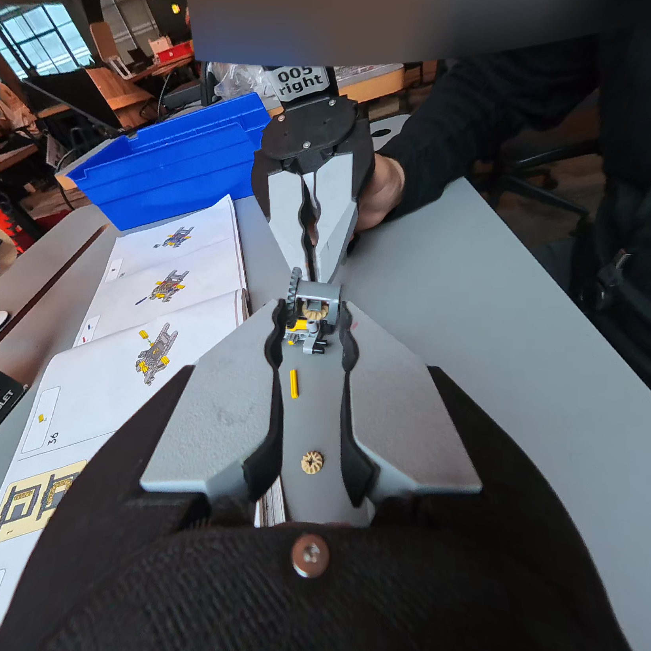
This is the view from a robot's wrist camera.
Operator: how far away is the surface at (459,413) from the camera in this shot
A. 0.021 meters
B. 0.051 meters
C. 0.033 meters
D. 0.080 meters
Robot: D. 0.080 meters
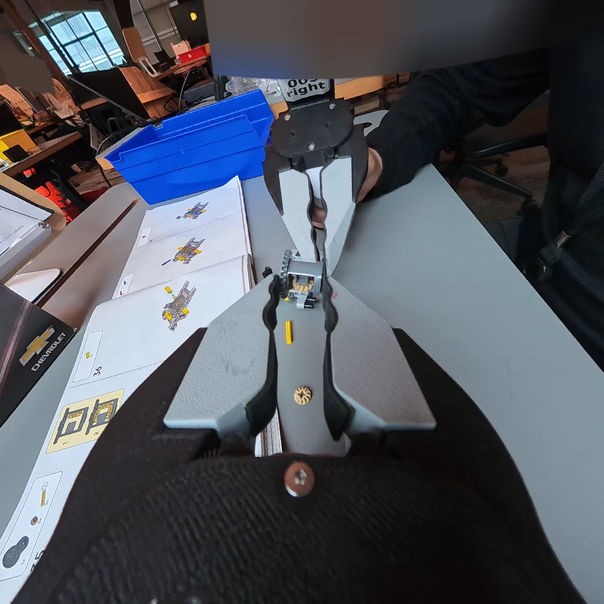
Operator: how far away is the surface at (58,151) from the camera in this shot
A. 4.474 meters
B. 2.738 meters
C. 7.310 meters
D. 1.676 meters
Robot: D. 1.676 meters
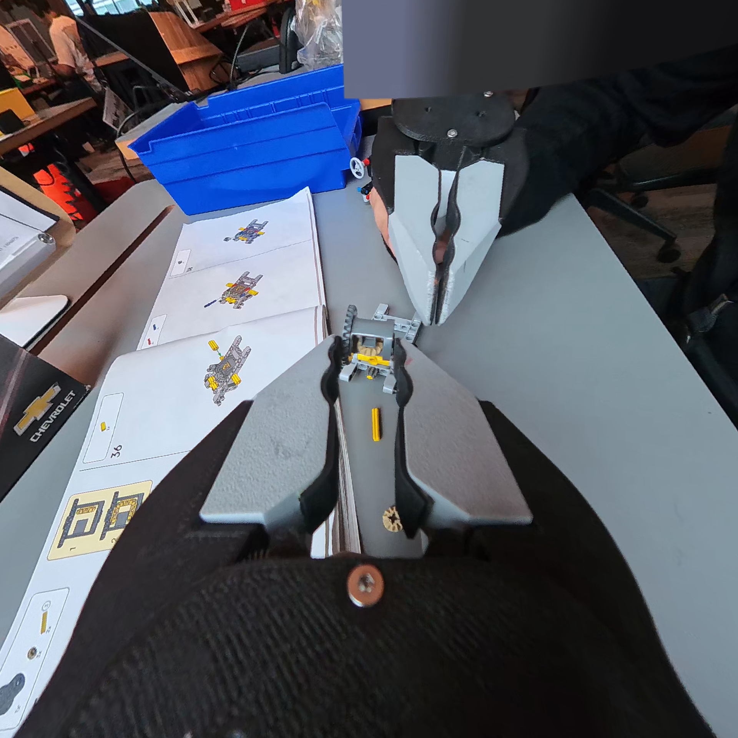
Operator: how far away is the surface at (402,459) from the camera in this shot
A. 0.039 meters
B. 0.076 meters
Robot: B. 0.076 meters
